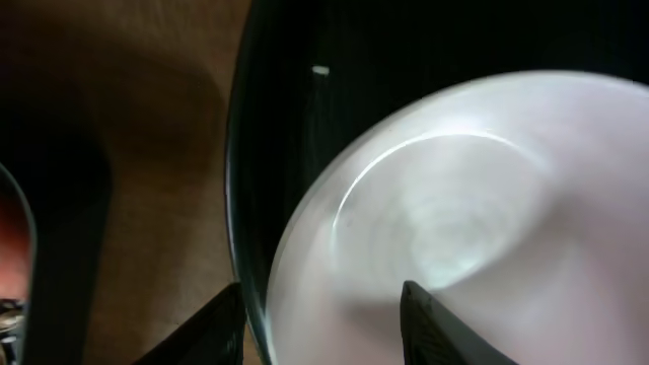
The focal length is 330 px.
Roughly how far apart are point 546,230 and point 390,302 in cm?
6.5

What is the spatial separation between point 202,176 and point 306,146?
1.67 inches

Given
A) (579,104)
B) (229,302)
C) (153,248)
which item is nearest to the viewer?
(229,302)

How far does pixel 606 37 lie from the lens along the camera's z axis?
0.11 m

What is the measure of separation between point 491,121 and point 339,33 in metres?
0.06

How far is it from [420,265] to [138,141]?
0.387 ft

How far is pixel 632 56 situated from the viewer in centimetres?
11.1

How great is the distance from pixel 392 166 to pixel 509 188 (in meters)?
0.04

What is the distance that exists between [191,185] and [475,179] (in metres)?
0.11

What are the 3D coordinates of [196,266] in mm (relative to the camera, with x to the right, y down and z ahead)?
(-54, 34, 137)

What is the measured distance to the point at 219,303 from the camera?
7.8 centimetres

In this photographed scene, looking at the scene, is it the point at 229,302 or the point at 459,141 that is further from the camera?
the point at 459,141

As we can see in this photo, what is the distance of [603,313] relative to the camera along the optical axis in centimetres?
12.3

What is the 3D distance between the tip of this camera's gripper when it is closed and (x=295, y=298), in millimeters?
24

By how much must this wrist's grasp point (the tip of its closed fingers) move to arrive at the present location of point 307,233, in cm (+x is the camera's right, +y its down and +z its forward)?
(-0.5, -1.6, 2.3)

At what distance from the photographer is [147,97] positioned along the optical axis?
0.392 ft

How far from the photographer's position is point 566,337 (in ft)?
0.42

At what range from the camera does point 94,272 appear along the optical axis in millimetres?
135

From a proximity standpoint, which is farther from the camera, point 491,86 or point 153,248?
point 153,248

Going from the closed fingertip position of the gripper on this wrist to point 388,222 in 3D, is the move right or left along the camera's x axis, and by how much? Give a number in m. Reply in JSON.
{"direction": "right", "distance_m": 0.025}

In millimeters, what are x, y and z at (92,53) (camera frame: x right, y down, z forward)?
(-83, -46, 116)

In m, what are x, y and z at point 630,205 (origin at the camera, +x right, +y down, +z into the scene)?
(0.106, 0.008, 0.113)

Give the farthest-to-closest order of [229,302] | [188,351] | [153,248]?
[153,248], [229,302], [188,351]

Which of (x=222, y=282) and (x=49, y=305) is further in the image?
(x=222, y=282)

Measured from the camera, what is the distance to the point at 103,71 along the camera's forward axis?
0.12 m

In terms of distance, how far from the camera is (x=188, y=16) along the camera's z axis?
0.370 ft

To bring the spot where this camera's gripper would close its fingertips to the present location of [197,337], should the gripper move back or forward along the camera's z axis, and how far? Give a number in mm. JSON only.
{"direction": "back", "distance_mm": 32}
